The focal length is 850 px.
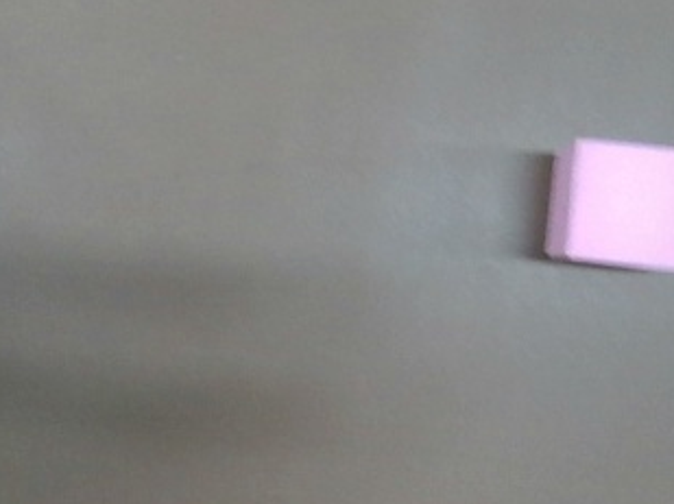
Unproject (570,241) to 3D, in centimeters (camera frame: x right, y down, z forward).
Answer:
(11.7, -0.5, 43.1)

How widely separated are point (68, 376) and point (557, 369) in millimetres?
286

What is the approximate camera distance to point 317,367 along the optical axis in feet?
1.612

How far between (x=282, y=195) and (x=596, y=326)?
0.194 m

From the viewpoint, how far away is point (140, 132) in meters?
0.495

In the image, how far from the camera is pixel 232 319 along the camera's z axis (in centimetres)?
49.3

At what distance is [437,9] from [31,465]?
1.183 feet

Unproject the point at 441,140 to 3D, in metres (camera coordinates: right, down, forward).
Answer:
(0.059, -0.064, 0.489)

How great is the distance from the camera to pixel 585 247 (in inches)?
16.92

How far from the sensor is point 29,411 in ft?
1.633

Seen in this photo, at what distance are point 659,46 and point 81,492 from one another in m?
0.423

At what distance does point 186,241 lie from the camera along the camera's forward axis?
0.494 m

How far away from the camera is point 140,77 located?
495 millimetres

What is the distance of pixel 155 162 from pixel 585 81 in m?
0.251

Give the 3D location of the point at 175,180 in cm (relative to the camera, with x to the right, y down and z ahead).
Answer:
(-9.6, -4.2, 49.4)

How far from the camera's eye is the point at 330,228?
491 mm

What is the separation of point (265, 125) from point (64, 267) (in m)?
0.146

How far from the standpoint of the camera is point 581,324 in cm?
48.6
